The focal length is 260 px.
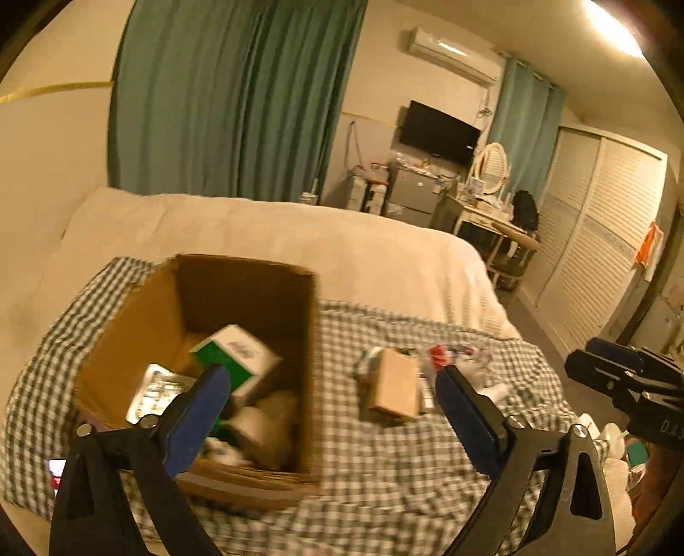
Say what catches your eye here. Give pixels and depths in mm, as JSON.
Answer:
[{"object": "open brown cardboard box", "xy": [141, 316], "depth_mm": 254}, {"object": "cream-covered bed", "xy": [299, 231], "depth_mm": 598}, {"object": "green-and-white carton", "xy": [240, 350], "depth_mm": 291}, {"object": "silvery foil blister pack", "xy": [156, 391], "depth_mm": 255}, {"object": "small tan cardboard packet", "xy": [395, 387], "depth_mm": 339}, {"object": "green-and-white checked cloth", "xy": [376, 478], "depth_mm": 266}]

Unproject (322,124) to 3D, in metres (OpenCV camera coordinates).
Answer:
(-0.079, -1.398, 1.874)

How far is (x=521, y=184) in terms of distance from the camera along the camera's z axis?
191.9cm

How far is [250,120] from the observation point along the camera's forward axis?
181.8cm

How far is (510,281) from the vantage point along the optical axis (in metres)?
2.17

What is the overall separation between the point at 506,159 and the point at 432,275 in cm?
216.8

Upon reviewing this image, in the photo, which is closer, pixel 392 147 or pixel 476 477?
pixel 476 477

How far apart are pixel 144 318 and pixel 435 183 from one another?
2.05m

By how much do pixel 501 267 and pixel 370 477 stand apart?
6.228 ft

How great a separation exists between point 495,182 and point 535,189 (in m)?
0.54

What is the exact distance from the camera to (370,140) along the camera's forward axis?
1926 mm

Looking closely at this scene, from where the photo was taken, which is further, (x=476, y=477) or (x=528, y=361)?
(x=528, y=361)

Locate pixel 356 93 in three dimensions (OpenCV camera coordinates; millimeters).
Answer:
(200, -1632, 1713)

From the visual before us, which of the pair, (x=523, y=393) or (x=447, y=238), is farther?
(x=447, y=238)

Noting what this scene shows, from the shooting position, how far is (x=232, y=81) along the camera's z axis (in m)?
1.46

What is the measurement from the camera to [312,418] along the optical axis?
181 millimetres

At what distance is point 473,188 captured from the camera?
6.412ft

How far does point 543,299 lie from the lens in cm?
188.7
